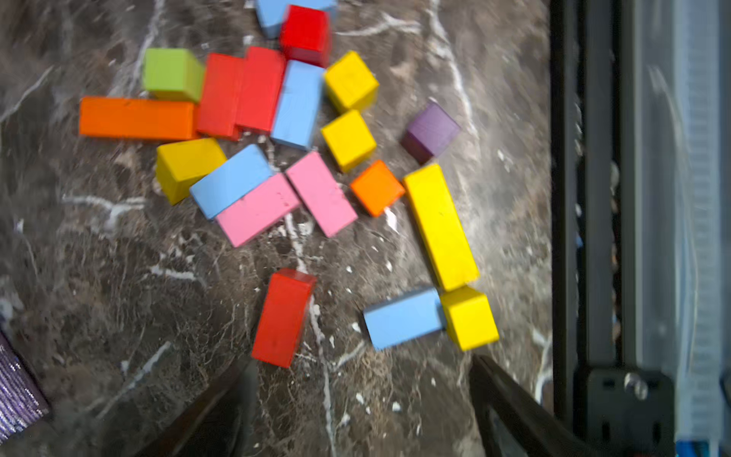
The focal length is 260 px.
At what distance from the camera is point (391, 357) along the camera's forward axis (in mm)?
211

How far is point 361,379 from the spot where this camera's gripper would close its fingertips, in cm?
13.6

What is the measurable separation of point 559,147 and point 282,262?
0.820ft

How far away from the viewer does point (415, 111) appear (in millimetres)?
216

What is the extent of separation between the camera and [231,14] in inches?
8.59

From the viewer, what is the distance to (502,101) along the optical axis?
0.22 metres

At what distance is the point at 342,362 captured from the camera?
8.33 inches

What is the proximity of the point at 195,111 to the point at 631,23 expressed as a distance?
0.37 m

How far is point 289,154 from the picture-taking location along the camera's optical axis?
21.4 cm

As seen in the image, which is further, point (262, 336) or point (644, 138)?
point (644, 138)

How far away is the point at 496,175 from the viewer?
0.21 m

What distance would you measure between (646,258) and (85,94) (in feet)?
1.59

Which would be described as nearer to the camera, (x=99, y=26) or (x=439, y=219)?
(x=439, y=219)

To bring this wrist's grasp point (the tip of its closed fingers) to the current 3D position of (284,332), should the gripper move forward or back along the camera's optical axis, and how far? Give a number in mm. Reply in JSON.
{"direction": "forward", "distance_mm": 89}

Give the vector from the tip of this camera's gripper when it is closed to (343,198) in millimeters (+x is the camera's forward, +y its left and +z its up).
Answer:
(103, 12, 67)

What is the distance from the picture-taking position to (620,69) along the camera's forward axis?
0.21 m

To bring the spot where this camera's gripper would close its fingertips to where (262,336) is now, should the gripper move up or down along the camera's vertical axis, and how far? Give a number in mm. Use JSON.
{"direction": "down", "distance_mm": 26}

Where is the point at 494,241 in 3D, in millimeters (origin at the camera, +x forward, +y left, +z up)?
(213, -113, -15)

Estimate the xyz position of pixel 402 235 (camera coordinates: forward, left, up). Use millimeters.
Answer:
(213, -36, -10)

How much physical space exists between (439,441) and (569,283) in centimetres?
16.3

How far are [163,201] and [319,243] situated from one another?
0.14 meters

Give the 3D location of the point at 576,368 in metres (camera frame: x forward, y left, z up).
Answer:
(0.212, -0.181, -0.114)

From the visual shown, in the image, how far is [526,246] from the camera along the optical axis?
213 millimetres

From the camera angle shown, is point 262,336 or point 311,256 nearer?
point 262,336

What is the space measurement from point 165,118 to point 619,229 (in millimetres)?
379
